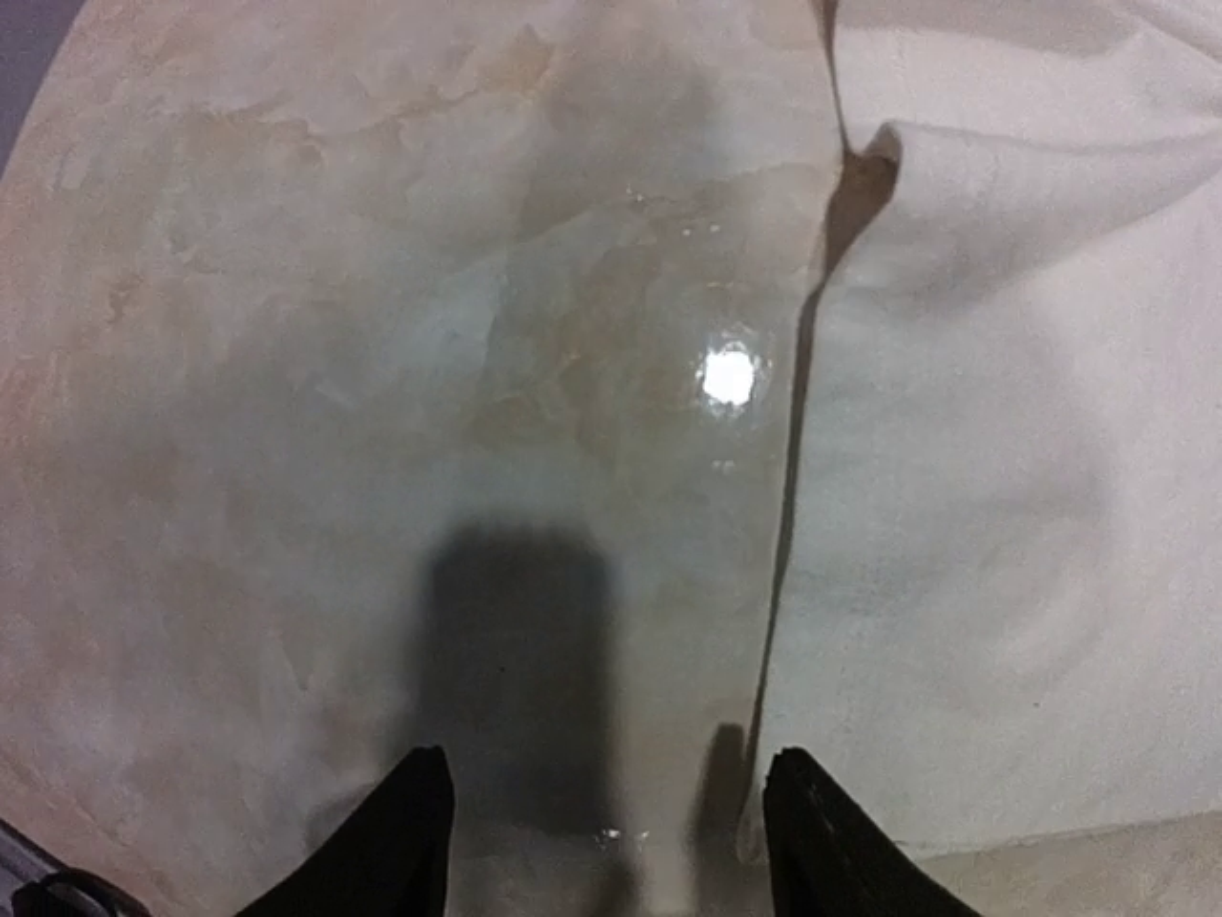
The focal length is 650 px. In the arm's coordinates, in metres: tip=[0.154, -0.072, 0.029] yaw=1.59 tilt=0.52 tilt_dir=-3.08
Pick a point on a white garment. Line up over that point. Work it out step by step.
White garment: pixel (993, 480)
Spot straight below the gripper: (611, 730)
Error right in the image ≈ 0.079 m
Error up in the image ≈ 0.048 m
Image right, in the arm's axes = (cos(yaw), sin(yaw)) = (cos(1.59), sin(1.59)) = (-0.019, 1.000)
Image up, in the arm's axes = (-sin(yaw), cos(yaw)) = (-1.000, -0.019)
Move = error right × image right + error up × image up = 0.079 × (-0.019, 1.000) + 0.048 × (-1.000, -0.019) = (-0.050, 0.078) m
Goal = tip + move = (0.154, -0.072) + (-0.050, 0.078) = (0.104, 0.006) m
Length of the move = √((-0.050)² + 0.078²) = 0.093 m
Lined up before the move (within 0.02 m)? 0.093 ≥ 0.02, so no
